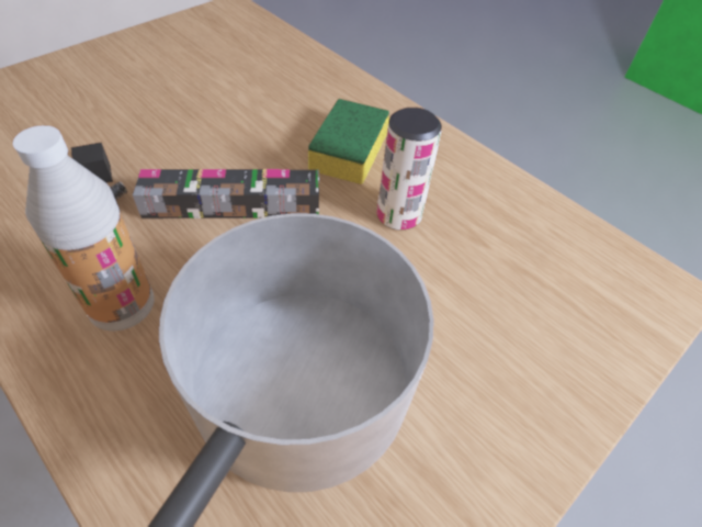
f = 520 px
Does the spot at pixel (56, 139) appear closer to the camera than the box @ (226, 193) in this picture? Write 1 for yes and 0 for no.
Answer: 1
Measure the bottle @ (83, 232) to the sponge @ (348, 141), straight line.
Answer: 0.34m
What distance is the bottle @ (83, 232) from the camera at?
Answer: 0.40m
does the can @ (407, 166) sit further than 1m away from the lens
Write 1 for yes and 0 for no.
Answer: 0
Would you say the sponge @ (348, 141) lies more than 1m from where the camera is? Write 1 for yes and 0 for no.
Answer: 0
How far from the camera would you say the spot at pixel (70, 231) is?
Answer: 0.39m
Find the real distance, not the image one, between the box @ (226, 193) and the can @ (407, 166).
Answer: 0.20m
